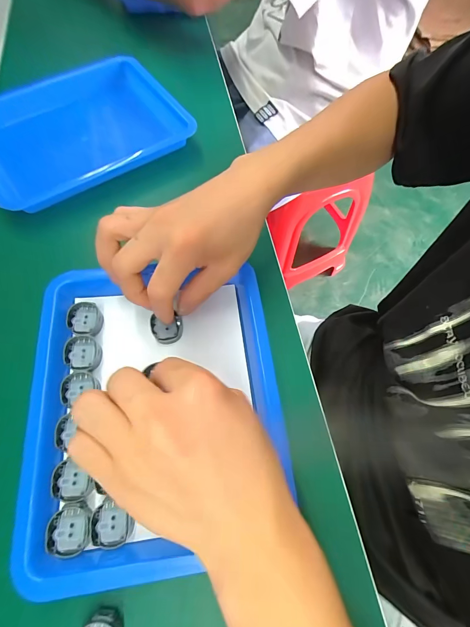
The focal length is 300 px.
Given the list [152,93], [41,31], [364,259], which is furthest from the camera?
[364,259]

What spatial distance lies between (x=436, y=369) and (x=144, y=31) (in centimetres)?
63.6

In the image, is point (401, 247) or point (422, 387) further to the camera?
point (401, 247)

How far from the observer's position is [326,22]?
45.0cm

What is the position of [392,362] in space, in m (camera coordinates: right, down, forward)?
(0.140, 0.044, 0.271)

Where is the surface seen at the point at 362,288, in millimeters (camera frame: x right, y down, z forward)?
(474, -92, 1136)

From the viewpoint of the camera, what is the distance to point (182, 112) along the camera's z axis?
13.59 inches

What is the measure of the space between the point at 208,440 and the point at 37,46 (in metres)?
0.745

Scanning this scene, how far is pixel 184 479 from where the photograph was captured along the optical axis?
14.0cm

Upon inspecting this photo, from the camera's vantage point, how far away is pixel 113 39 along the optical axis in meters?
0.511

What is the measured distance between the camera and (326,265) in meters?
1.025

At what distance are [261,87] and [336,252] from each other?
0.571m

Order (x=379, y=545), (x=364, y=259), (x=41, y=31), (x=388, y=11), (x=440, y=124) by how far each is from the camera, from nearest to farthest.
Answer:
(x=440, y=124)
(x=379, y=545)
(x=388, y=11)
(x=41, y=31)
(x=364, y=259)

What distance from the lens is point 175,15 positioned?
1.438 feet

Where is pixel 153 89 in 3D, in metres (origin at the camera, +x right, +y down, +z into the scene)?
(-0.098, -0.270, 0.367)

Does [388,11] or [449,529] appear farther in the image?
[388,11]

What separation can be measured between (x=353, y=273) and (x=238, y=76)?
0.768 meters

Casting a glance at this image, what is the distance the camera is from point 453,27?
166.9 cm

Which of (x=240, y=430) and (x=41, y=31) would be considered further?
(x=41, y=31)

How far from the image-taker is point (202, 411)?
0.144 meters

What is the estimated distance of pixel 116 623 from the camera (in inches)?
7.14
